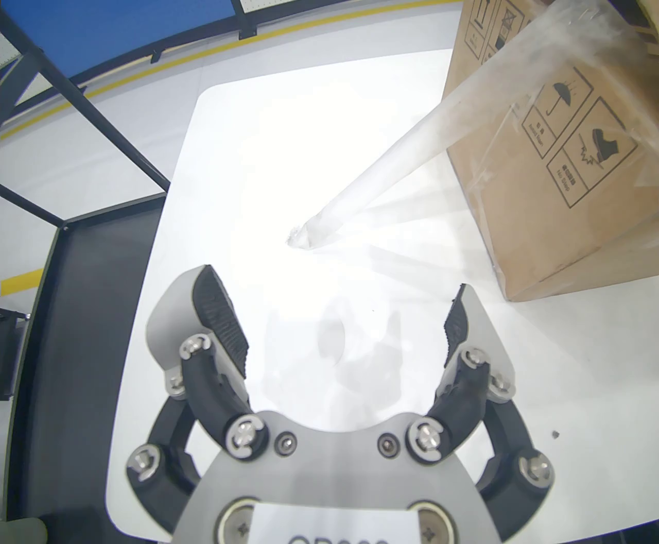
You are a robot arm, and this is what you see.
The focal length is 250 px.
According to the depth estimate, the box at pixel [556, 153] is 14 centimetres from the camera.
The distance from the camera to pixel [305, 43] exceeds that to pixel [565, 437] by 138 centimetres.
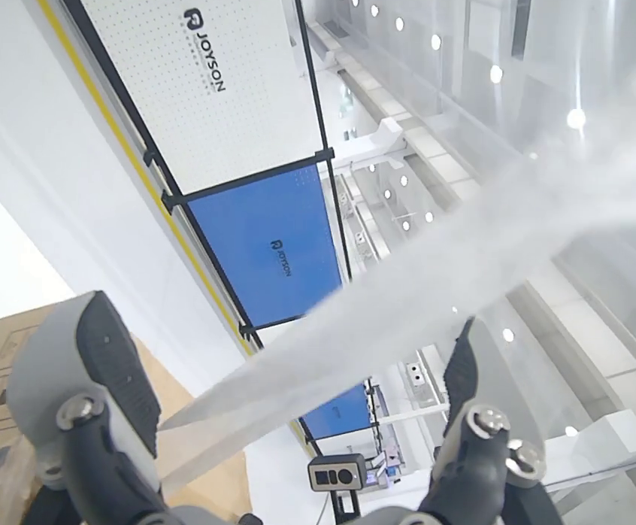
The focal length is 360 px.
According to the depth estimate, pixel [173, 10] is 179 centimetres from the camera.
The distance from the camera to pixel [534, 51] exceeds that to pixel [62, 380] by 499 centimetres.
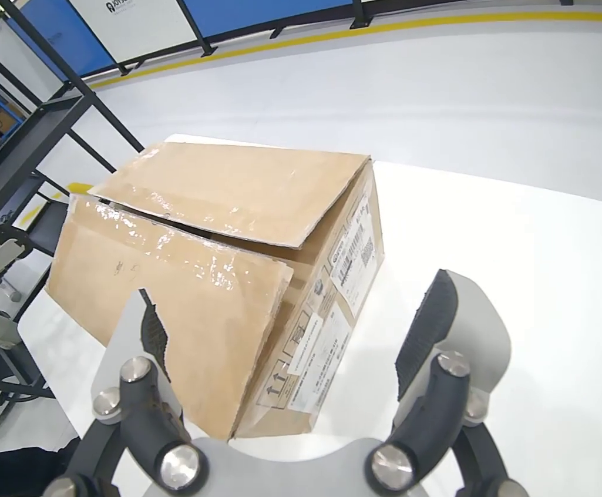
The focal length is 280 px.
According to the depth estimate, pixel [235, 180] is 27 centimetres from the camera.
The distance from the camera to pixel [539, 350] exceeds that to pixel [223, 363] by 7 centimetres.
